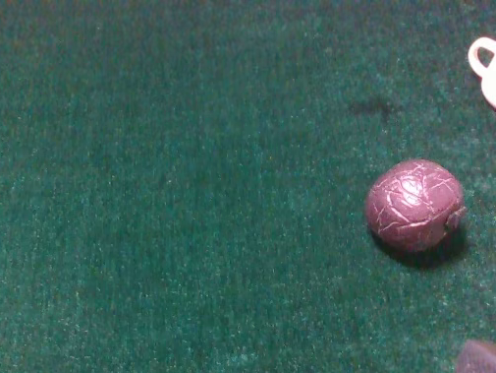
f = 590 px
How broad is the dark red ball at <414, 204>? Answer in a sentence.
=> The width of the dark red ball at <414, 204> is 0.060 metres.
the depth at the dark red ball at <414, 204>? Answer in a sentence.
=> From the viewpoint of this photo, the dark red ball at <414, 204> is 0.378 metres away.
